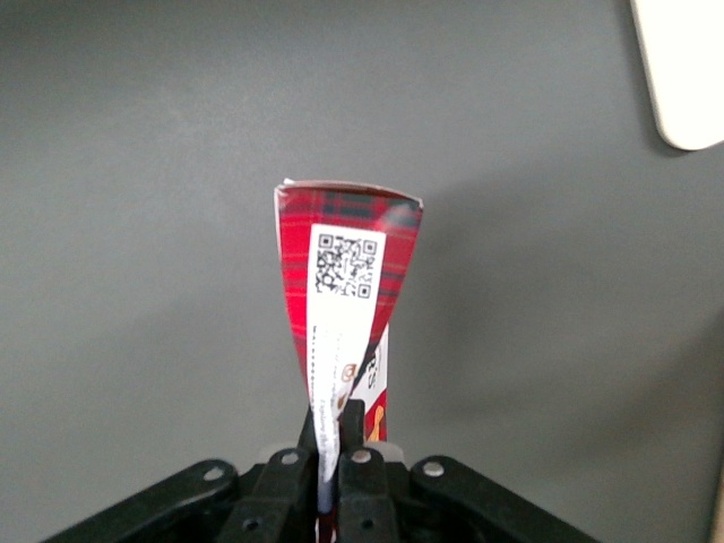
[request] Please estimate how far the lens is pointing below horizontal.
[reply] approx. 77°
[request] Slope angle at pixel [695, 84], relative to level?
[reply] approx. 1°
